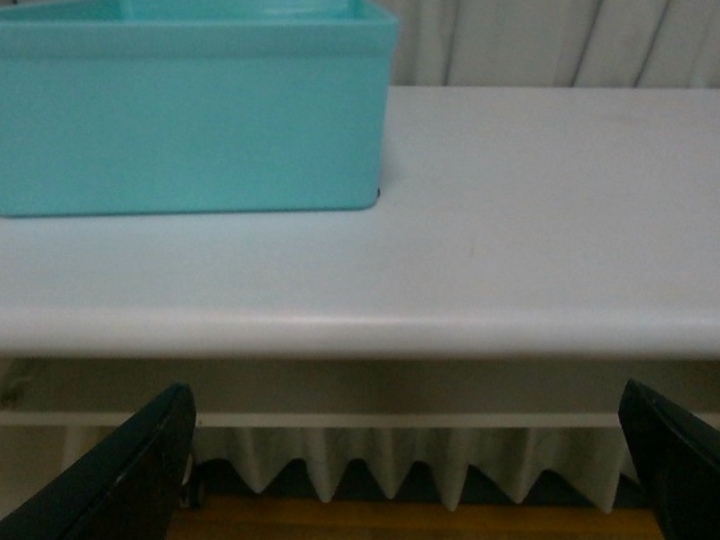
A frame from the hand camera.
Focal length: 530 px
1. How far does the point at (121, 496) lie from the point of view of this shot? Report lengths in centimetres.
7.3 centimetres
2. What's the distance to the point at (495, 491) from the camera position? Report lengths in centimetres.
90.3 centimetres
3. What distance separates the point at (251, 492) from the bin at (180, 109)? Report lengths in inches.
30.1 inches
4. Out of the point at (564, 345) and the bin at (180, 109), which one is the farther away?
the bin at (180, 109)
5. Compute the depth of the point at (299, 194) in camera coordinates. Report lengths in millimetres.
337 millimetres
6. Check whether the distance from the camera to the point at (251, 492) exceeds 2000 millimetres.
no
